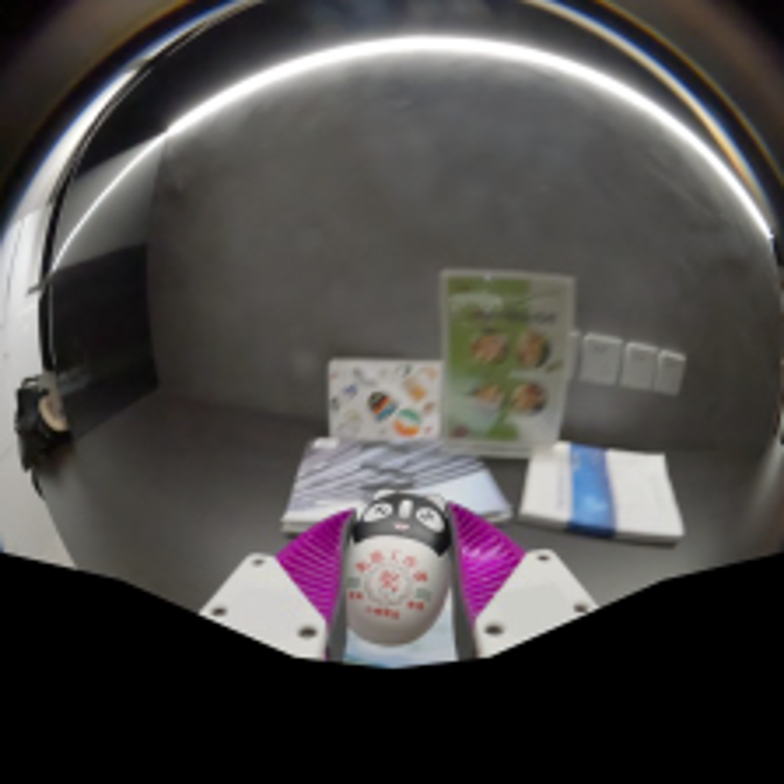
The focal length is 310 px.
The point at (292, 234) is 40.6 cm above the work surface.
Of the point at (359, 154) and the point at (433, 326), the point at (433, 326) is lower.
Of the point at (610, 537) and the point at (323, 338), the point at (323, 338) is higher.
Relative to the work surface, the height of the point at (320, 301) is 25.9 cm.
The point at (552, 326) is 25.0 cm above the work surface.
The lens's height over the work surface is 30.7 cm.
